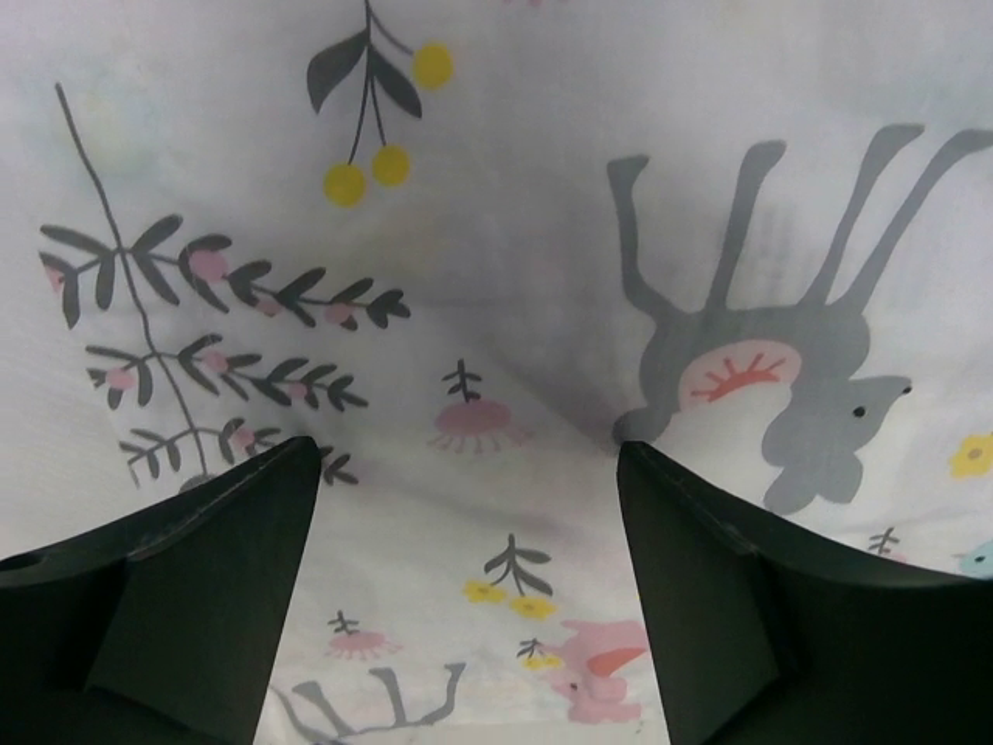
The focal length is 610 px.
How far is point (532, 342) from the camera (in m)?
0.134
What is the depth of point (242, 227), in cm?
11.8
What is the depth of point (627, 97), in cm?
10.7
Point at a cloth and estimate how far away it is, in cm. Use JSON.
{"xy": [474, 244], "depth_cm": 12.1}
